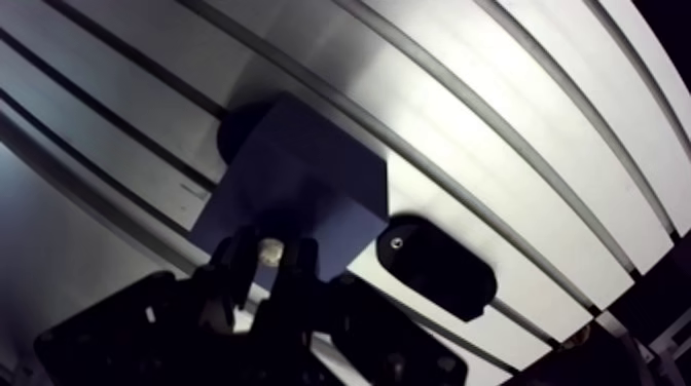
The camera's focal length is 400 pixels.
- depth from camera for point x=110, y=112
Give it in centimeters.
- 24.4 cm.
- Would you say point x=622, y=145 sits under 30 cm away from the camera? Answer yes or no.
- Yes.
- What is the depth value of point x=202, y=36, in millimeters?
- 209 mm.
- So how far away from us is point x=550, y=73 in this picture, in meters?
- 0.209 m.
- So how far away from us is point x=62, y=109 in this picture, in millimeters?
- 237 mm.
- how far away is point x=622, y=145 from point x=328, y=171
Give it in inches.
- 8.1 in.
